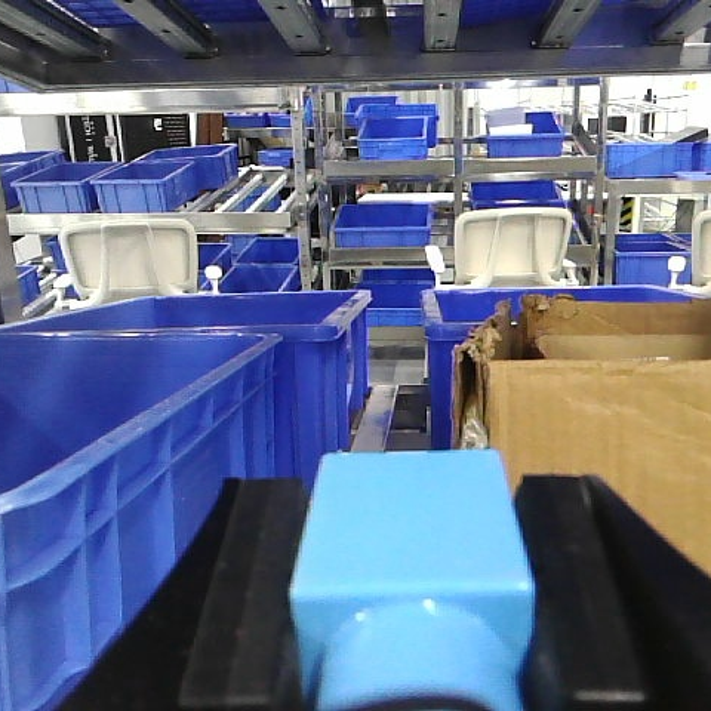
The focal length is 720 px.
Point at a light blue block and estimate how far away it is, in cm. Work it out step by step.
Pixel: (412, 593)
Endpoints: (292, 580), (531, 580)
Span in the image = 531 - 292 = 239 px
True span ≈ 2.7 cm
Depth = focal length × true span / span in the image = 720 × 2.7 / 239 = 8.1 cm
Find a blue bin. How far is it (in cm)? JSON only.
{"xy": [129, 436], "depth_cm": 28.1}
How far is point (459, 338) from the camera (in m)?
0.664
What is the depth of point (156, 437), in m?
0.332
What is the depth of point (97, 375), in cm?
63.8
